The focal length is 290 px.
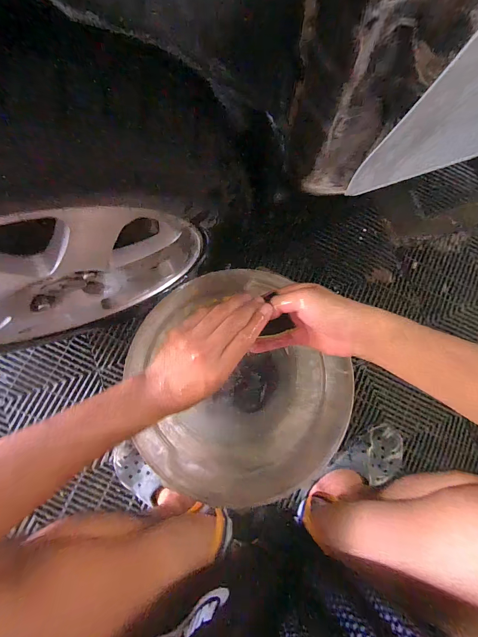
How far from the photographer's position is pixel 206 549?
39.0 centimetres

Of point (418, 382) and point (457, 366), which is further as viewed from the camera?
point (418, 382)

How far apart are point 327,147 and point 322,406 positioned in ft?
1.24

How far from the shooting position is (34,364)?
0.62 m

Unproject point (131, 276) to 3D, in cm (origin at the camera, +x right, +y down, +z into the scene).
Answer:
(-16.4, -6.5, 43.9)

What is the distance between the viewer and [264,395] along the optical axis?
1.867ft

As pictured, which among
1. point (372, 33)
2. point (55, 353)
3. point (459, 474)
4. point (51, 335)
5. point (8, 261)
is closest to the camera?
point (372, 33)

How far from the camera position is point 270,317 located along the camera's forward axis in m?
0.32

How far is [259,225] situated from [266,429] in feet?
1.52

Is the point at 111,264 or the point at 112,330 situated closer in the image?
the point at 111,264

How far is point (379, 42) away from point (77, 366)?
2.342 feet

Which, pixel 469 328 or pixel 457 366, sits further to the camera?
pixel 469 328

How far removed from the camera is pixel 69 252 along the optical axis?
345 mm

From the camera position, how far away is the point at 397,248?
76.2 cm

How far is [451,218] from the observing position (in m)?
0.78

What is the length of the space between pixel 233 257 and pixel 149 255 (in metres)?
0.33

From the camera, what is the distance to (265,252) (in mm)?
718

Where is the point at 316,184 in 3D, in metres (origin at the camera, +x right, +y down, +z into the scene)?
(0.124, -0.215, 0.460)

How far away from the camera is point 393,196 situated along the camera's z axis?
2.474ft

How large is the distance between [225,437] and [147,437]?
18.1 cm

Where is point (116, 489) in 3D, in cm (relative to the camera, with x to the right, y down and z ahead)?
(-26.1, 36.5, 61.1)

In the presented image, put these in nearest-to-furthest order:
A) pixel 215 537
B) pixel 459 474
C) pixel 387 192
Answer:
pixel 459 474
pixel 215 537
pixel 387 192

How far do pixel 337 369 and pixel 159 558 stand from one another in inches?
13.64
